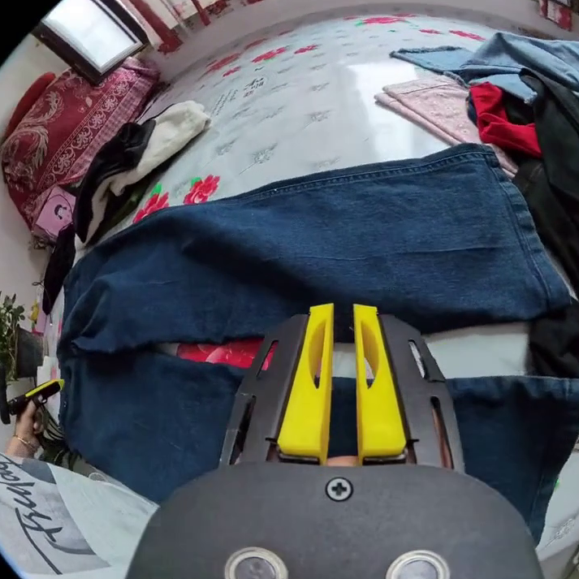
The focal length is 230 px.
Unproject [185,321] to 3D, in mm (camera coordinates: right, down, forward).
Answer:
(-127, 35, 264)

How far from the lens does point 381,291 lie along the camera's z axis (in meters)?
0.18

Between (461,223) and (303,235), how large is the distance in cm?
15.9

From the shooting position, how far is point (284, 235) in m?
0.23

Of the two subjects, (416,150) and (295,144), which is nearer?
(416,150)

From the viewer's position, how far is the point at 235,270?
252mm

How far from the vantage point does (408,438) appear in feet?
0.17

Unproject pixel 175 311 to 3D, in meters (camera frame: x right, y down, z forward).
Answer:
(-0.144, 0.024, 0.274)

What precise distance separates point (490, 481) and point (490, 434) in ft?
0.16

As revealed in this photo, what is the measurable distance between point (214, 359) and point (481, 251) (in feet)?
0.96

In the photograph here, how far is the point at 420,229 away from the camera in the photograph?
190 mm

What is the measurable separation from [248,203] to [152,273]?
0.563 ft

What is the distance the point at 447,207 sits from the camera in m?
0.19

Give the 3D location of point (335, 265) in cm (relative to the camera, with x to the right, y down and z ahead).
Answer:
(4.2, -2.3, 20.5)

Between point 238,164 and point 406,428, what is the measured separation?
1.327ft

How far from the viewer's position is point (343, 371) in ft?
0.61

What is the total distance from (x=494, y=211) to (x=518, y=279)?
7.5 centimetres

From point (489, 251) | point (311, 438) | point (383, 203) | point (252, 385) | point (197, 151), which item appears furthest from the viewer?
point (197, 151)

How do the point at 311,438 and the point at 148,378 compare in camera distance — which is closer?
the point at 311,438

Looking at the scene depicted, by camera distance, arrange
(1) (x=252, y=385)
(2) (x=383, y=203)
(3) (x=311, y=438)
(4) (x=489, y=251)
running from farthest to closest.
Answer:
(2) (x=383, y=203) → (4) (x=489, y=251) → (1) (x=252, y=385) → (3) (x=311, y=438)

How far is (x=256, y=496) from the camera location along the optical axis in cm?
4.0

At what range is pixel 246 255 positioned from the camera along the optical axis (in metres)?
0.24

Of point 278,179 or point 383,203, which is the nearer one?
point 383,203
